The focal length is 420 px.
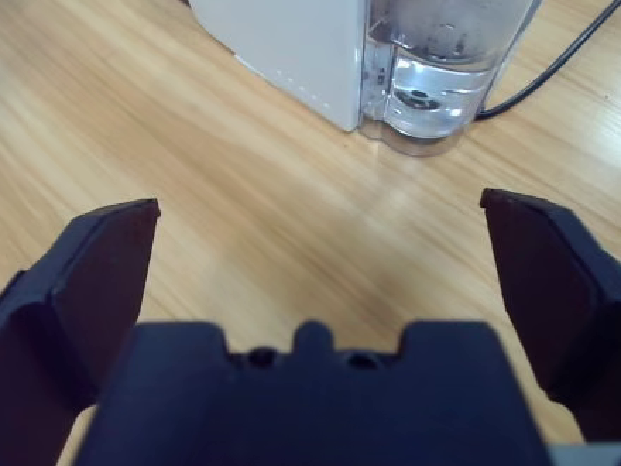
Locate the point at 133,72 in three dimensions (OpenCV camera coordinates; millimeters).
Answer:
(-149, -135, 350)

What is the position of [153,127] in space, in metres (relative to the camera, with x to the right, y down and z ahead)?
(-0.124, -0.083, 0.328)

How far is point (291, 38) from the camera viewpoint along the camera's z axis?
26.9 centimetres

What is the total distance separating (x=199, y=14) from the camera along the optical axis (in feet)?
1.118

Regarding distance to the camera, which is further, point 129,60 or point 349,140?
point 129,60

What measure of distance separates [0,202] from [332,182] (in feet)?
0.821

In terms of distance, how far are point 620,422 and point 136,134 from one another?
0.336m

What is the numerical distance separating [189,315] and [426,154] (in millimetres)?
198

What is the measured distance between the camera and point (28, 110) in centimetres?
34.4

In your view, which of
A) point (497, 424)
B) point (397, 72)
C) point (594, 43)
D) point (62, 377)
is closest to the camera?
point (497, 424)

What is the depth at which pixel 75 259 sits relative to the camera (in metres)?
0.082

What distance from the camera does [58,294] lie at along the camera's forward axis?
0.074 meters

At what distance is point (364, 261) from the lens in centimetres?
27.9

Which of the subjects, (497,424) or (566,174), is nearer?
(497,424)

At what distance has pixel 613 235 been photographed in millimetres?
274

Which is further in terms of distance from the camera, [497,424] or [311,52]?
[311,52]

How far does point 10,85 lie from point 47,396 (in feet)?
1.252

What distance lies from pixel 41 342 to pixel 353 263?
0.219 m

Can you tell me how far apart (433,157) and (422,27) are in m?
0.116

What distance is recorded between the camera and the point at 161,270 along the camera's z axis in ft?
0.937

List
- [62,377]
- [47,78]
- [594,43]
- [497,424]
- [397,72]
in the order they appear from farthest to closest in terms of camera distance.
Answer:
[47,78] → [594,43] → [397,72] → [62,377] → [497,424]

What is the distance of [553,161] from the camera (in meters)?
0.296

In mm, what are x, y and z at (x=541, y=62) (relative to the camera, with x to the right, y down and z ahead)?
(181, -134, 325)
